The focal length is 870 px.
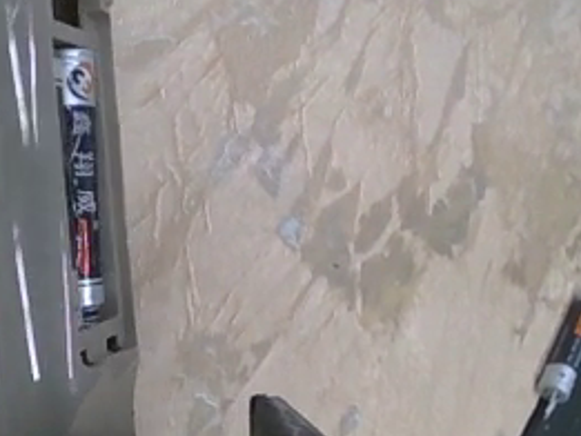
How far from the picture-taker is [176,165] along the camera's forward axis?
0.19 m

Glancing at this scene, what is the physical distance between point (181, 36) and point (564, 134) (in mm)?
176

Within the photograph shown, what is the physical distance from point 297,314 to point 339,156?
0.04 metres

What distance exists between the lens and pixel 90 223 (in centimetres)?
13.2

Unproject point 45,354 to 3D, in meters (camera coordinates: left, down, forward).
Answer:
(0.035, 0.020, 0.120)

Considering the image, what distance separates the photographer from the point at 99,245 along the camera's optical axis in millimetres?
134

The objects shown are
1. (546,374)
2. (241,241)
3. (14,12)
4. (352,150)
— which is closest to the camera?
(14,12)

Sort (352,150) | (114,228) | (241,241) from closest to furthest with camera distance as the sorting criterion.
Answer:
(114,228)
(241,241)
(352,150)

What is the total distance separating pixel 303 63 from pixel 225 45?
0.03 meters

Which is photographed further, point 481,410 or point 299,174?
point 481,410

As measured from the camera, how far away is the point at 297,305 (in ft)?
0.70

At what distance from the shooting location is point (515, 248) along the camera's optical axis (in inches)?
11.54

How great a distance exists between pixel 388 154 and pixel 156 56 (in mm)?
82

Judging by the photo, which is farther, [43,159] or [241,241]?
[241,241]

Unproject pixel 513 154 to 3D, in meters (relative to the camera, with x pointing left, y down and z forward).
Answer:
(-0.069, -0.020, 0.293)

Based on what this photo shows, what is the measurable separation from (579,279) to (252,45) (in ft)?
0.58

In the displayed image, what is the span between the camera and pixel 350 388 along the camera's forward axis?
0.23 meters

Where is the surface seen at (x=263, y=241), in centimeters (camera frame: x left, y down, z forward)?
(0.7, 0.6, 20.6)

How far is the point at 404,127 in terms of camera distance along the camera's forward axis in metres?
0.25

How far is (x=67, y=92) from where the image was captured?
0.423ft

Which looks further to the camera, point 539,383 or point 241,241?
point 539,383

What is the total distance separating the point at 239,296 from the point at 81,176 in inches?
2.97

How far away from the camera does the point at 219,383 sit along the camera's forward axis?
0.19 m
